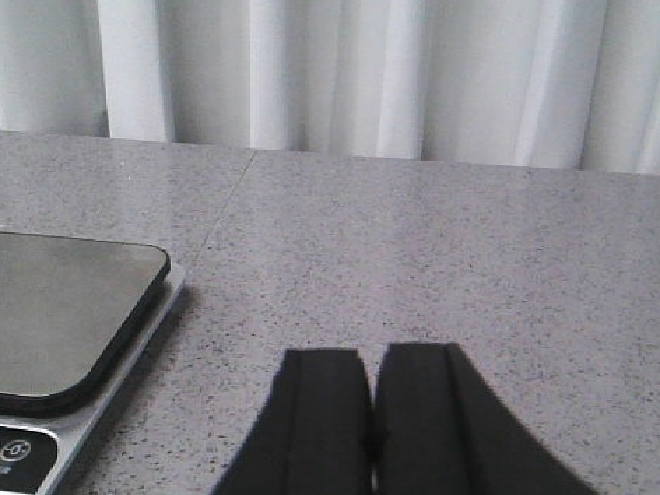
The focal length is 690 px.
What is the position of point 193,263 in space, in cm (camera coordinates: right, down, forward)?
(-9.7, 1.1, 49.9)

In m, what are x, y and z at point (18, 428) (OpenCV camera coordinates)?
(-0.140, 0.081, 0.323)

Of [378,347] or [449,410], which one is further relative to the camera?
[378,347]

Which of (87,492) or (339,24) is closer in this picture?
(87,492)

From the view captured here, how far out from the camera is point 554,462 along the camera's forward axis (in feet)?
0.25

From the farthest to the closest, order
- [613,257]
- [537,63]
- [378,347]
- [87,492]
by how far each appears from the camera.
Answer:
1. [537,63]
2. [613,257]
3. [378,347]
4. [87,492]

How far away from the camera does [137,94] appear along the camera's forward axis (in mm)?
693

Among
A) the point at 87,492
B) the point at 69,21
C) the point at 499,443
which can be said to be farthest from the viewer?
the point at 69,21

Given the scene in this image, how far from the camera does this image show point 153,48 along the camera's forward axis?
0.67 metres

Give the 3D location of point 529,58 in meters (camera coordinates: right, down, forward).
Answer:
(0.194, -0.185, 0.658)

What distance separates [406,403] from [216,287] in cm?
38.7

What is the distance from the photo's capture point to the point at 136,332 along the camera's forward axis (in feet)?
1.27

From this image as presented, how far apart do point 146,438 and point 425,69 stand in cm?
44.7

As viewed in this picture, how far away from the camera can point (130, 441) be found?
13.71 inches

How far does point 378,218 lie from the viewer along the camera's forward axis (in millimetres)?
572

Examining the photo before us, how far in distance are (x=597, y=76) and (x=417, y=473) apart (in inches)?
26.28

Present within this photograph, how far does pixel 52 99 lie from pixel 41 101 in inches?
0.42

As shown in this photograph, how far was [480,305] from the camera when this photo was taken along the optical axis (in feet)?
1.52

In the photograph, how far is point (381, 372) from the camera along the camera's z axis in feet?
0.34

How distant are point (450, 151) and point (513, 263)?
0.742 ft

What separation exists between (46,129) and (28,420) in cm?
48.1

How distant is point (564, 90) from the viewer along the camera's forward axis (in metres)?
0.66
